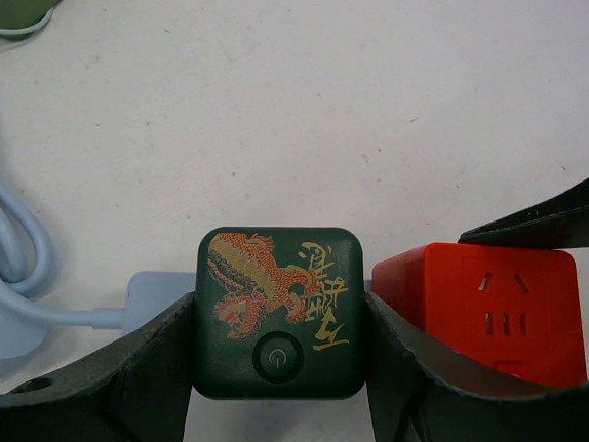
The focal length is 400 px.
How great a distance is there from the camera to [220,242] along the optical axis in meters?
0.13

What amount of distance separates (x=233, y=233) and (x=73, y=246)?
6.16 inches

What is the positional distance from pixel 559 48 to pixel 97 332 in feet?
1.62

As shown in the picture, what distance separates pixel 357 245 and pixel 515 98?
0.32 metres

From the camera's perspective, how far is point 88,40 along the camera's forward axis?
0.30m

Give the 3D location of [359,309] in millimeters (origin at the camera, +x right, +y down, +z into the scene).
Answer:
(21, 29, 128)

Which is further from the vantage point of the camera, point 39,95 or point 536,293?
point 39,95

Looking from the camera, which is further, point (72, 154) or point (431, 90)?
point (431, 90)

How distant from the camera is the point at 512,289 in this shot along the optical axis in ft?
0.44

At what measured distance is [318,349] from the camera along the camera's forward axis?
123 mm

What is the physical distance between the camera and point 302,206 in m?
0.28

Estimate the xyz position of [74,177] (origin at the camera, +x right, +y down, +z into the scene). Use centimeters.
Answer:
(-14.2, -2.8, 26.0)

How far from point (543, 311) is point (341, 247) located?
0.07 meters

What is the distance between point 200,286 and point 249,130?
0.624 ft

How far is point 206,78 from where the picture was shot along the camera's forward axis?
31.1 cm

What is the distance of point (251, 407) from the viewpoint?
22.4 centimetres

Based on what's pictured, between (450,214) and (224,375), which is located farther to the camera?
(450,214)

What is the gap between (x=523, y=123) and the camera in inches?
14.04

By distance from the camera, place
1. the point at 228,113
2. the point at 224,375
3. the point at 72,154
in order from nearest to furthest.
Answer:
the point at 224,375
the point at 72,154
the point at 228,113

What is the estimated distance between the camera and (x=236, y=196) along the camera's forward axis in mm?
276

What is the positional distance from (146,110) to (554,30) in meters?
0.42

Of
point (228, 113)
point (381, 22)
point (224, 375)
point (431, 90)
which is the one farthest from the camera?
point (381, 22)

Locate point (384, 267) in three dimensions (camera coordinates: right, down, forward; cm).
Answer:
(3.8, 2.0, 16.9)
